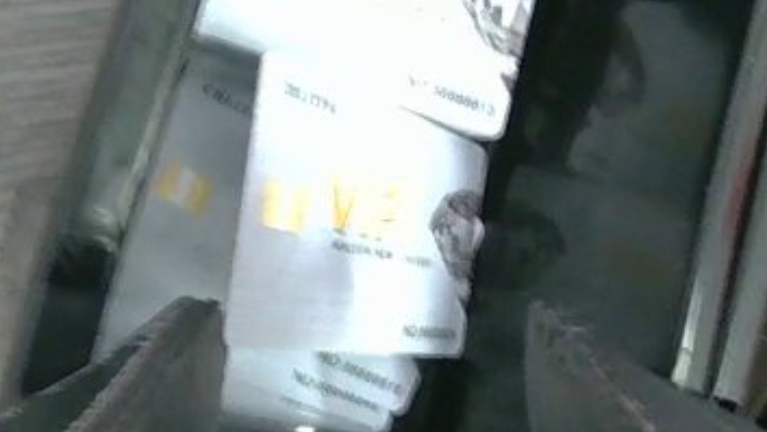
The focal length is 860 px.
Determine whether a 7.7 cm forward translation of the gripper leaves the fingertips short of the point level with the white credit card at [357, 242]. no
Is the perpendicular distance from the white credit card to the gripper's pointing axis greater than 1.5 cm? yes
